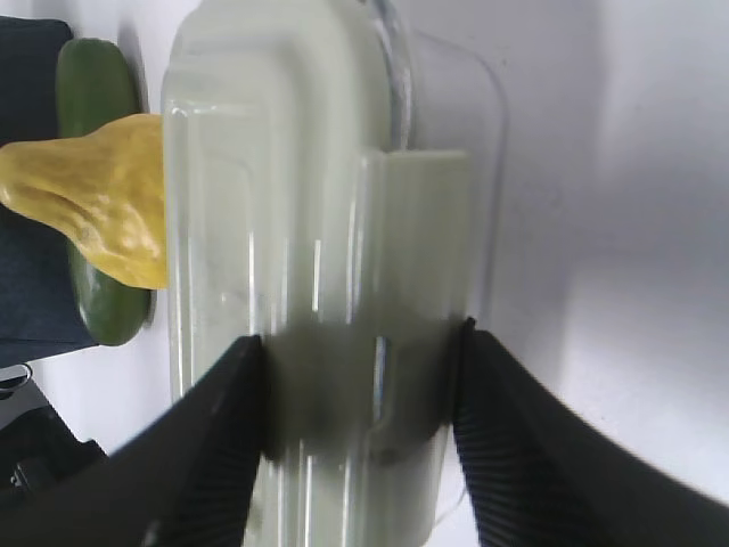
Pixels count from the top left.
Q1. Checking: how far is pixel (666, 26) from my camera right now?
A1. 11.7 centimeters.

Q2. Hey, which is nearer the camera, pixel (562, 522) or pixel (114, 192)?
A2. Pixel (562, 522).

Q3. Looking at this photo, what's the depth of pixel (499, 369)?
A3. 9.8 centimeters.

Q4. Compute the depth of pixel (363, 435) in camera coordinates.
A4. 10.9 centimeters.

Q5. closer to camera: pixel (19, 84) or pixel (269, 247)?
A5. Pixel (269, 247).

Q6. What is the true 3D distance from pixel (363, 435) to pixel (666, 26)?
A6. 10.4 centimeters.

